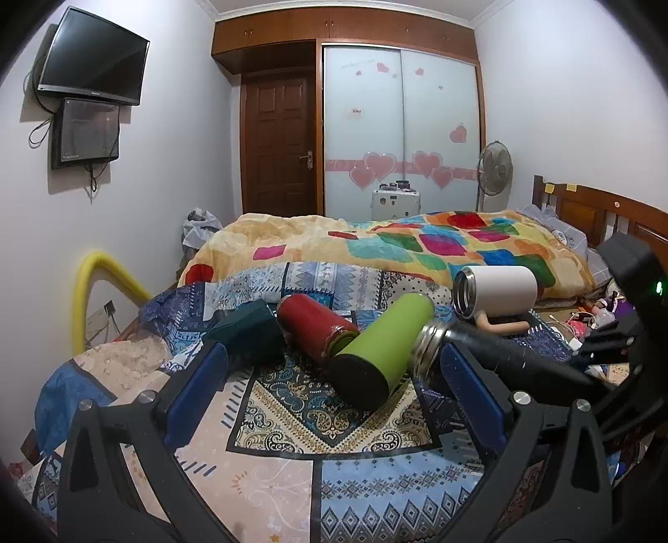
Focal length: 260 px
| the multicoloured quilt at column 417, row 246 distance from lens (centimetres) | 79.9 |
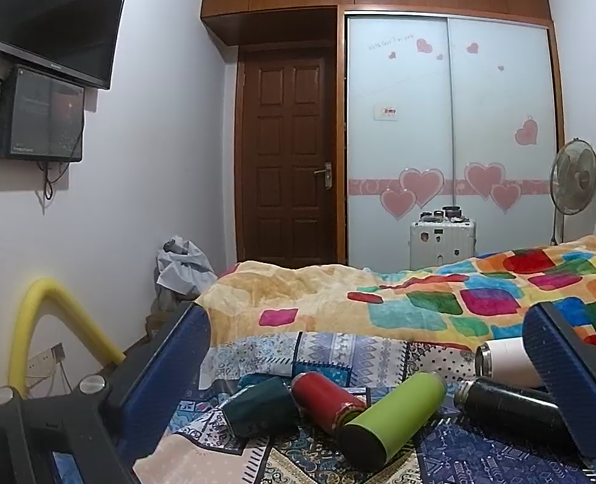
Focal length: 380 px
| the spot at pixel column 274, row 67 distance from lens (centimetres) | 290.2 |
